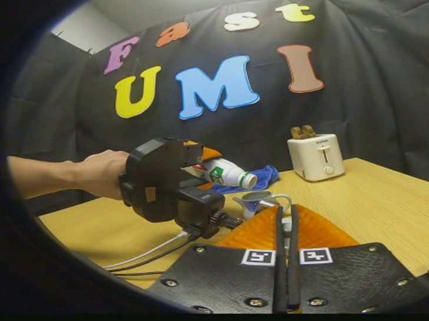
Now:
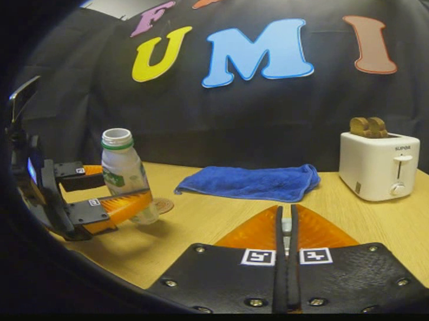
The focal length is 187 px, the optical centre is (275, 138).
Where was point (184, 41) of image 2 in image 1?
[157, 80]
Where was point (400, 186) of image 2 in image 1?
[330, 167]
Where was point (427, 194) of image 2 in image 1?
[360, 173]
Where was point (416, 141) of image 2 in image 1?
[332, 135]
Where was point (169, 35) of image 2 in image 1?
[142, 74]
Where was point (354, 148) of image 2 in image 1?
[294, 148]
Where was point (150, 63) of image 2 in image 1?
[131, 100]
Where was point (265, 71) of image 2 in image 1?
[225, 103]
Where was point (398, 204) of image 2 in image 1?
[335, 180]
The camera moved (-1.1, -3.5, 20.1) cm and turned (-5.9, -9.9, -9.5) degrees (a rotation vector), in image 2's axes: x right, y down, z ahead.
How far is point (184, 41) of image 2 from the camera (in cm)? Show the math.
Same point in image 1: (157, 80)
Lens distortion: too large to triangulate
Depth by eye ≈ 60.1 cm
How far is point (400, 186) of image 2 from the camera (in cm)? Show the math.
Same point in image 1: (330, 167)
Lens distortion: too large to triangulate
Depth by eye ≈ 29.6 cm
